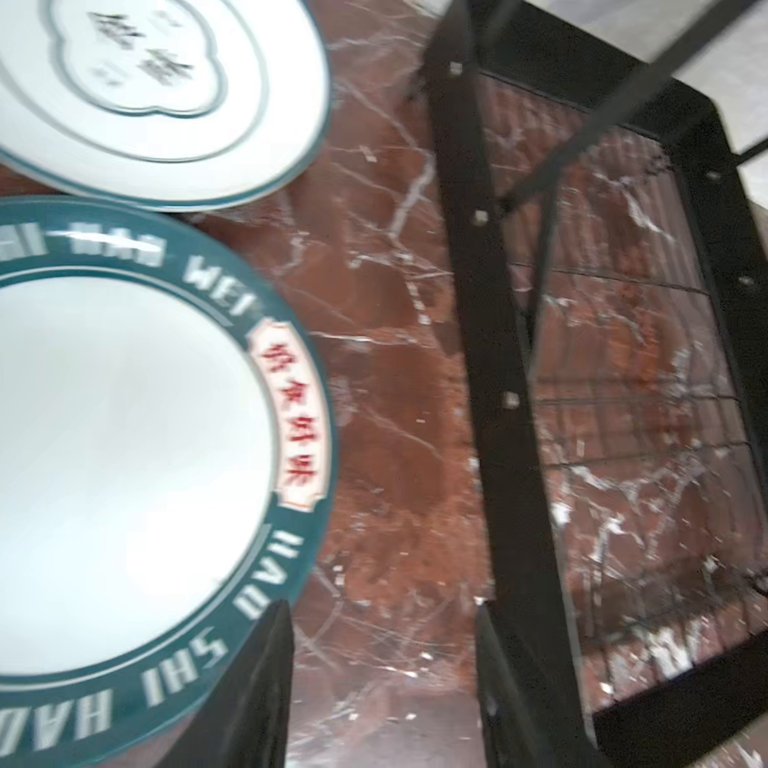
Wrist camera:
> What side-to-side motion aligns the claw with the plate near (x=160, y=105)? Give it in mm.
123 mm to the left
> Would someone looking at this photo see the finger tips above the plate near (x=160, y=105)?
no
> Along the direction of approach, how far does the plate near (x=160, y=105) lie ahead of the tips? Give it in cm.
20.6 cm
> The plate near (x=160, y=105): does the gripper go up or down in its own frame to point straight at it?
up
